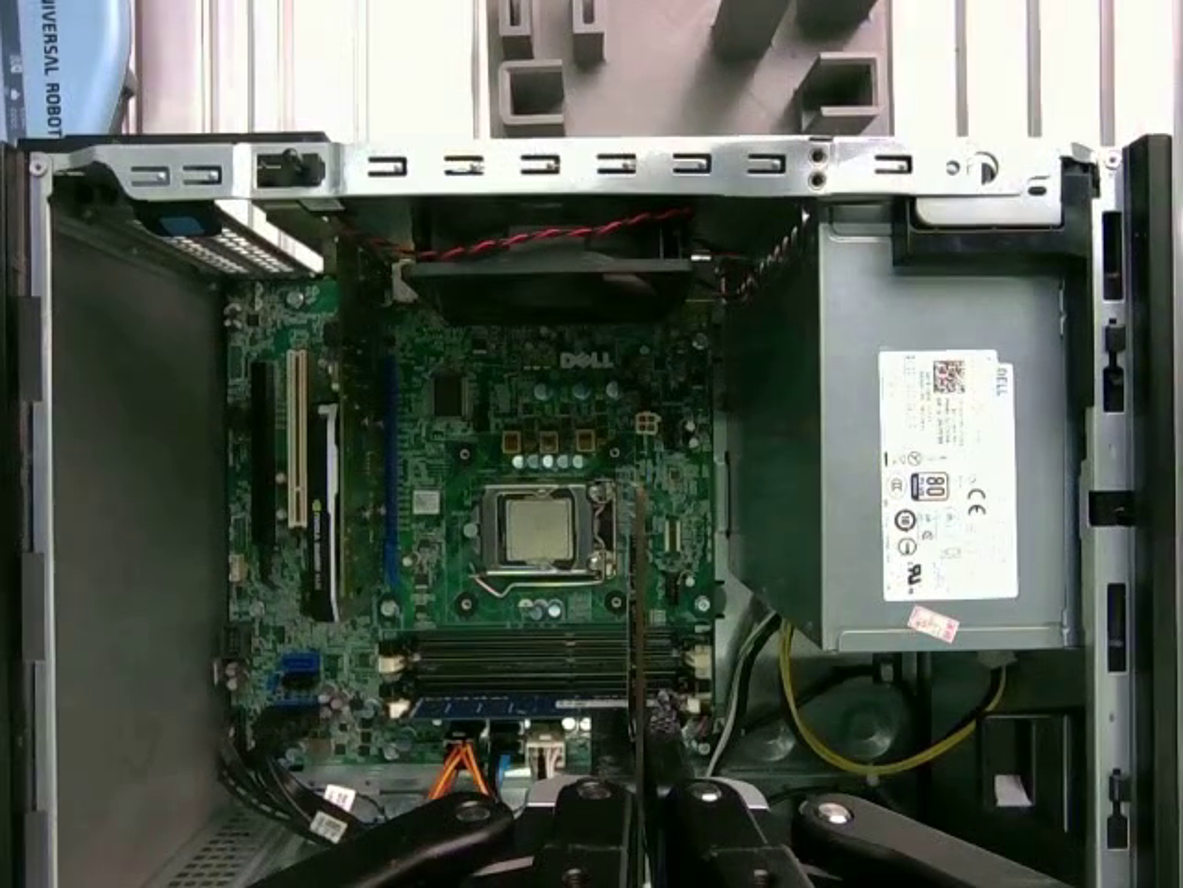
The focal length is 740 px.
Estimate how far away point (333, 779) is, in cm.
36.2
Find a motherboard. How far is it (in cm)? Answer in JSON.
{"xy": [440, 480], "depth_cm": 36.6}
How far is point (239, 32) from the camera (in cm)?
37.7
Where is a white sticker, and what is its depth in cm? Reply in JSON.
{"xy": [947, 402], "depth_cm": 22.7}
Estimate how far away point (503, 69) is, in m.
0.34
